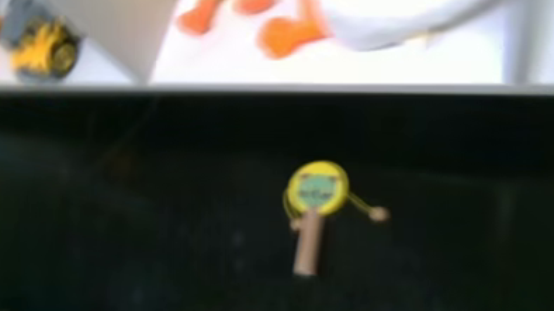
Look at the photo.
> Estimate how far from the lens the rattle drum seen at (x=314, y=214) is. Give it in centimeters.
~39.8 centimeters
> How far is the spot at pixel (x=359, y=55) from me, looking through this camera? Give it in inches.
~14.0 inches
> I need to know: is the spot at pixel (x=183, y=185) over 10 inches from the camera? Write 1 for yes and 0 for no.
1
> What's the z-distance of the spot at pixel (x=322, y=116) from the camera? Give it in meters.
~0.454 meters
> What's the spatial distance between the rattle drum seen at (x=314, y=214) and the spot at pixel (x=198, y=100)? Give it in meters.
~0.206 meters
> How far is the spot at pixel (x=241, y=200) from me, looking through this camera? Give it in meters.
~0.449 meters
